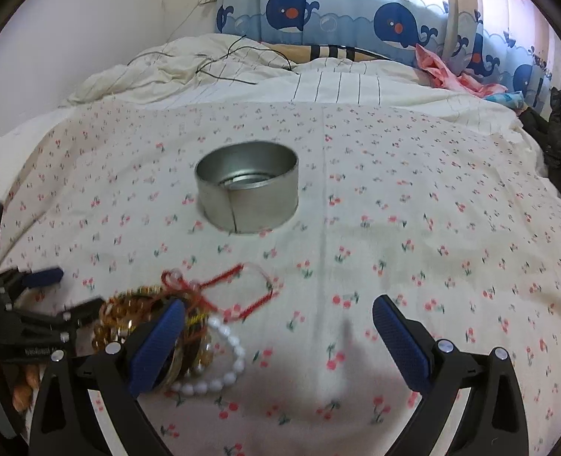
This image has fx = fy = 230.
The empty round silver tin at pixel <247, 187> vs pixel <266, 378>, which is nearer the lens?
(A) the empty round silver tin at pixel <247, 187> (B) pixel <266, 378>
B
